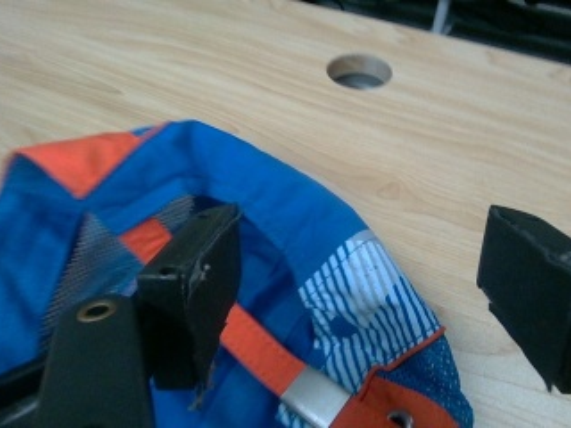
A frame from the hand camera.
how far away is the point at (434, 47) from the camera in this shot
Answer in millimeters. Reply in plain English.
It's 312 mm away.

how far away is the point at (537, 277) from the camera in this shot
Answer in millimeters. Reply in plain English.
It's 73 mm away.

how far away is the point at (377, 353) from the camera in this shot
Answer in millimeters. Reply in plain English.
It's 139 mm away.

